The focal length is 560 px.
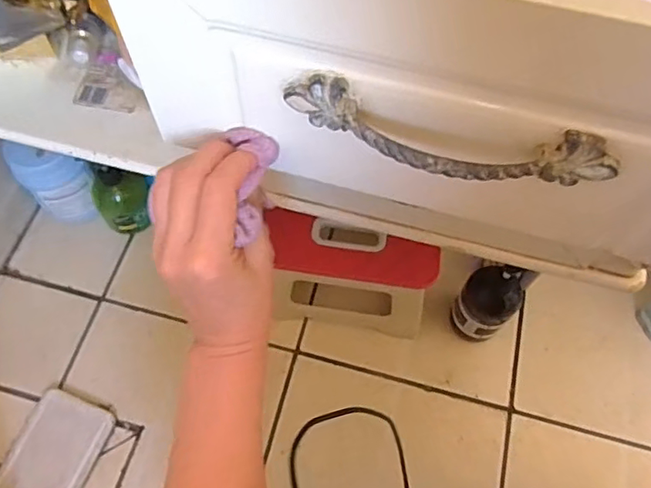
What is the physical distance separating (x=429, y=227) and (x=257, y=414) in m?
0.271

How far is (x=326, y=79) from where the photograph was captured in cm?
26.0

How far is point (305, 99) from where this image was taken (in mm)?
273

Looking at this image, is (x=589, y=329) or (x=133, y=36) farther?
(x=589, y=329)

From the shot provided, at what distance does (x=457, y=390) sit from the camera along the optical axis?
803 mm

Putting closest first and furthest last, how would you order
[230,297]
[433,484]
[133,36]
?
[133,36]
[230,297]
[433,484]

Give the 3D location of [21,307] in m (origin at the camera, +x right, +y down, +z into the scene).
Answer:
(-0.475, 0.099, 0.861)

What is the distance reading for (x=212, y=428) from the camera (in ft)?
0.998

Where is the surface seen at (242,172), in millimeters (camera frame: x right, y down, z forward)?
(-46, -40, 305)

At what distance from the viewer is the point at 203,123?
0.331m

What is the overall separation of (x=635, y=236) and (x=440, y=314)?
1.766 feet

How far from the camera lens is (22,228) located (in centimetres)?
90.6

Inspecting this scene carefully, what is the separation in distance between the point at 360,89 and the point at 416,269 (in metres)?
0.428

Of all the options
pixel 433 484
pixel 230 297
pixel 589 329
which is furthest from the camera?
pixel 589 329

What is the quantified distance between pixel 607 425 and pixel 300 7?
774 mm

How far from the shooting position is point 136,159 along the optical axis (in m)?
0.556

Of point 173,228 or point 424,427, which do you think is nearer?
point 173,228

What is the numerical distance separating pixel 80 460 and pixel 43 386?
0.126 meters

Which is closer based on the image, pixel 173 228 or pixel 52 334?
pixel 173 228

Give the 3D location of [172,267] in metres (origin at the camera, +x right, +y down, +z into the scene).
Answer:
(-0.082, 0.012, 0.297)

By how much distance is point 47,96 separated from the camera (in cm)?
57.8

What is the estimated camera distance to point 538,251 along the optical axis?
0.508 meters

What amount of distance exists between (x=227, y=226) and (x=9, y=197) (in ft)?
2.319
